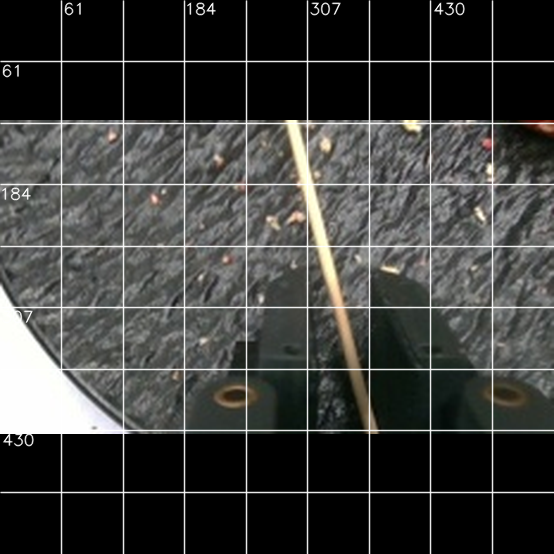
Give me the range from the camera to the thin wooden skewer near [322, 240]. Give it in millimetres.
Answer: 119
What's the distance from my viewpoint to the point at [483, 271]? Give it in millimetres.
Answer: 120
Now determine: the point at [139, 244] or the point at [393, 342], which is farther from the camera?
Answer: point at [139, 244]
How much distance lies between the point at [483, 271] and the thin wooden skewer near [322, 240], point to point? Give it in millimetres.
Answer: 39
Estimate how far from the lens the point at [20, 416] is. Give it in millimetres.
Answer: 127
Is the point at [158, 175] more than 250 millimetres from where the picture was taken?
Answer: No.
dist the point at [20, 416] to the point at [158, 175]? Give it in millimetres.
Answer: 68
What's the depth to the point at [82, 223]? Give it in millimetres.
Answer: 117
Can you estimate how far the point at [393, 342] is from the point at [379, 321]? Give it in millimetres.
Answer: 8
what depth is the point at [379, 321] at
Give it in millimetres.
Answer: 88
